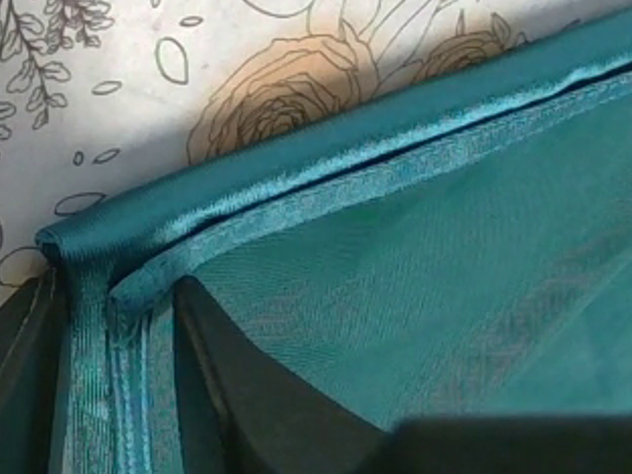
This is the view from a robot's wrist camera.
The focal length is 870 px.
> Estimate the real-world distance between the spot at [57, 138] and the spot at [523, 400]. Reply in plain English.
Straight-line distance, the spot at [57, 138] to the spot at [523, 400]: 185 millimeters.
> need distance the spot at [568, 37] to the spot at [343, 460]
Answer in a sentence.
The segment joining the spot at [568, 37] and the spot at [343, 460] has a length of 130 millimeters.
> What's the length of the vector from the spot at [223, 110] to the spot at [112, 94]? Answer in a sentence.
The direct distance between the spot at [223, 110] and the spot at [112, 94] works out to 23 millimeters.
> Please tell me the depth of the spot at [223, 110] as seen from the camera. Answer in a sentence.
From where the picture was taken, the spot at [223, 110] is about 145 millimeters away.
> Which object, the spot at [523, 400] or the spot at [393, 80], has more distance to the camera? Answer in a sentence.
In terms of distance to the camera, between the spot at [523, 400] and the spot at [393, 80] the larger belongs to the spot at [523, 400].
> I want to know how far the spot at [57, 138] is from the camera. Answer in a sentence.
Relative to the camera, the spot at [57, 138] sits at a depth of 127 millimeters.
